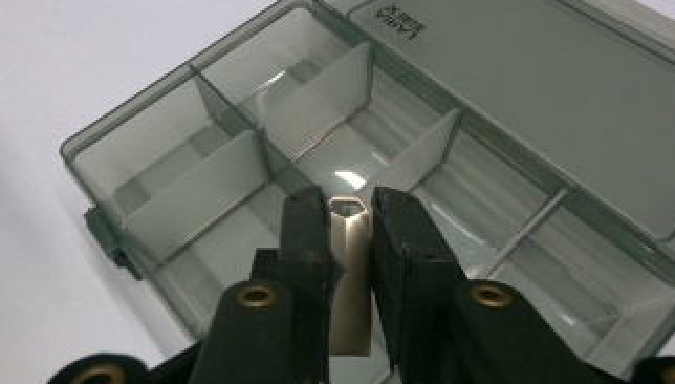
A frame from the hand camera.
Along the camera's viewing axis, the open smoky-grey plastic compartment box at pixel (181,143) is 22.2 centimetres out.
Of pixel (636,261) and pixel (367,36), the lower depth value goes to pixel (636,261).
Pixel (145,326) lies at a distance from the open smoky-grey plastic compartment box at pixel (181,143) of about 8.9 centimetres.
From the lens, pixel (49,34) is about 25.9 centimetres away.
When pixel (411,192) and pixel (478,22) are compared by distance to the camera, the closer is pixel (411,192).
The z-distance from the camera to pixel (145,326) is 18.1 centimetres.
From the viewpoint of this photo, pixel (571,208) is 17.1 centimetres away.
